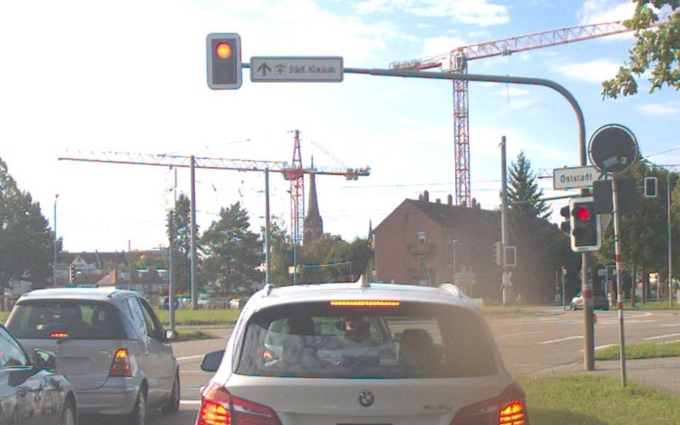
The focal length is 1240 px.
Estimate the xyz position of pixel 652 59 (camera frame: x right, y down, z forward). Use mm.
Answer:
(2444, -1135, 9787)

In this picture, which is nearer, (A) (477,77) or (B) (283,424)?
(B) (283,424)

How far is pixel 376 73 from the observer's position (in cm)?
2380

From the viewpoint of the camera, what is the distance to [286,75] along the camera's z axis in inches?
932

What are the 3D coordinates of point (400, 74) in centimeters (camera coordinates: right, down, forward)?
(114, -251, 2386)

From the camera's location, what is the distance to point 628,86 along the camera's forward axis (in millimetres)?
9689

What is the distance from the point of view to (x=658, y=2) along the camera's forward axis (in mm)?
10104

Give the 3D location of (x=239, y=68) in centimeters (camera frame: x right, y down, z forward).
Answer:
(-187, -254, 2330)

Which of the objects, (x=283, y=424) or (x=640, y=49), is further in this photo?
(x=640, y=49)

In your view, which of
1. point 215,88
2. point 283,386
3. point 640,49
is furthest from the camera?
point 215,88

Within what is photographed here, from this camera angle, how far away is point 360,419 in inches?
231

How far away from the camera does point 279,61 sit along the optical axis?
2364 centimetres

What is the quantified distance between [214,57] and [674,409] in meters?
12.3

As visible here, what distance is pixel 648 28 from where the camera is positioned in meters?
10.3

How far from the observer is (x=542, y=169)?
24120 mm

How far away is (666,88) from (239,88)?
1392 centimetres

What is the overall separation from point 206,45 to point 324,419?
58.9 feet

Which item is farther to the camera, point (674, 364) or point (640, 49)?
point (674, 364)

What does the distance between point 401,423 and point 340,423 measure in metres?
0.29

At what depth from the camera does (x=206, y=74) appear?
23502 mm

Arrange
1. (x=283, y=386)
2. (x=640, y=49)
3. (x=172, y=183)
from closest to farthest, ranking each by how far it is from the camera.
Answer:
(x=283, y=386), (x=640, y=49), (x=172, y=183)

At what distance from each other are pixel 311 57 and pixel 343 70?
0.67 metres

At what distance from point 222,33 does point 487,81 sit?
5.09 meters
